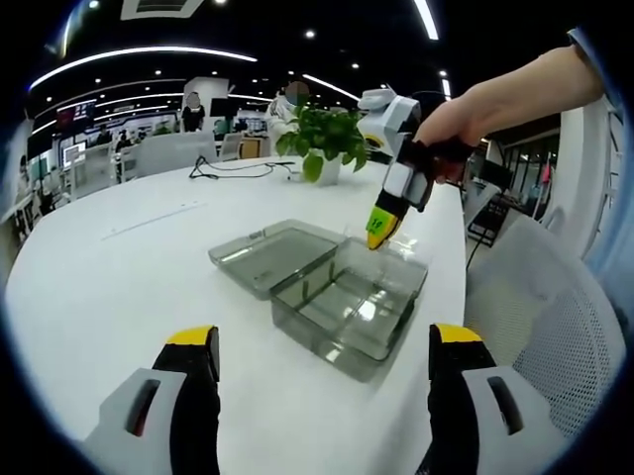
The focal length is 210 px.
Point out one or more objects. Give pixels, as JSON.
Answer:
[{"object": "white mesh chair", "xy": [545, 297]}]

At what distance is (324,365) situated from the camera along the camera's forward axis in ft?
0.530

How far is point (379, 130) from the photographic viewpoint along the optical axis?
209mm

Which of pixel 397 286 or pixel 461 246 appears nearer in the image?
pixel 397 286

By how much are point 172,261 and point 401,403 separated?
13.07 inches

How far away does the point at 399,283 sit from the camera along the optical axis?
0.267 m

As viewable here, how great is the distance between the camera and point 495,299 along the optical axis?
21.8 cm

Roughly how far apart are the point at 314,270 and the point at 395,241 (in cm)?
23.1

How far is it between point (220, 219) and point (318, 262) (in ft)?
0.878

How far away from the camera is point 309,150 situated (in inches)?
25.36

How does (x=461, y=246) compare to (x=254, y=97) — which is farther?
(x=254, y=97)

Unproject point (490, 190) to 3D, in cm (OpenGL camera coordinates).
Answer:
(113.2, 30.9, -104.2)

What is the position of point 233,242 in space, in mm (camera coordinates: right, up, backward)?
(-121, -9, -267)

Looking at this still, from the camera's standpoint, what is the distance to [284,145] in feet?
2.088

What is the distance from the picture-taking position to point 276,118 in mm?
1374

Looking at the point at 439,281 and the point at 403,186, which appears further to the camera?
the point at 439,281

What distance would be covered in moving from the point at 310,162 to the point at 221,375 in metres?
0.626

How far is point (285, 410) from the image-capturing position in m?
0.118
